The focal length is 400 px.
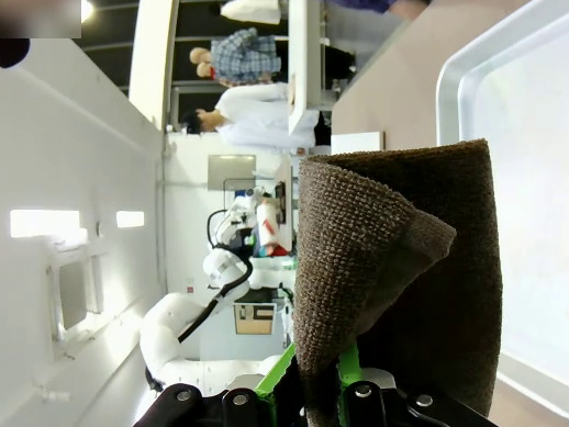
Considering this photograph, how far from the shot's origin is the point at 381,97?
2.533ft

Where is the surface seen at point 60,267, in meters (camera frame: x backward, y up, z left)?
(-2.759, -0.400, 1.742)

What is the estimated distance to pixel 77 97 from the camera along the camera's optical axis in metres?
3.081

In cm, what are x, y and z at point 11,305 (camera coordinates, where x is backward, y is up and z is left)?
(-204.2, -55.2, 171.3)

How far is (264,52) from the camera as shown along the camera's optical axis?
3999 mm

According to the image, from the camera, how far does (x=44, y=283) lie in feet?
8.149

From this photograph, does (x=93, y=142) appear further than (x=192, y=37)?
No

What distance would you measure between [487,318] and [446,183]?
56mm

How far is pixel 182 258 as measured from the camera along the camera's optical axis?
594.7 cm

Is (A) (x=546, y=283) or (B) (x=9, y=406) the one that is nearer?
(A) (x=546, y=283)

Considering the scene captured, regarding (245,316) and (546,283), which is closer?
(546,283)

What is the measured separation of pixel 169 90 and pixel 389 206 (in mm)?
6422

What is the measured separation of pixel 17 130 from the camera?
7.169 ft

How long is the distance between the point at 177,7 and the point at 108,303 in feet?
16.111

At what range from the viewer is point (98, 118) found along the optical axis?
358.7 centimetres

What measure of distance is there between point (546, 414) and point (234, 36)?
4.342m

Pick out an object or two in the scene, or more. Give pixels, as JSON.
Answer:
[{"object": "folded brown cloth", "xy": [405, 288]}]

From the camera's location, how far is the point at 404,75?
652 mm
